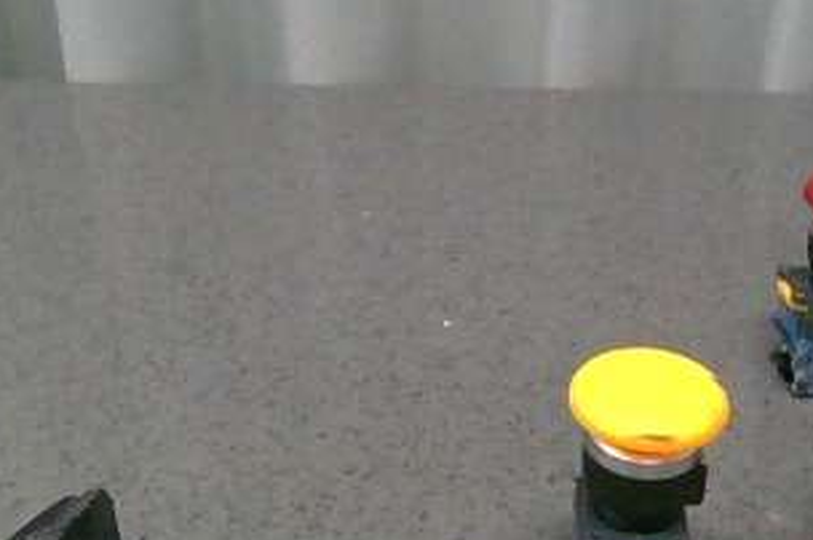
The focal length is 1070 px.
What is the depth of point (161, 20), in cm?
67.9
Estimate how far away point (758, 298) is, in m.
0.45
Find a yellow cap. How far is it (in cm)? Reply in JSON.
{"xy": [648, 402], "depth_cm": 25.4}
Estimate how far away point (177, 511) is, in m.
0.33
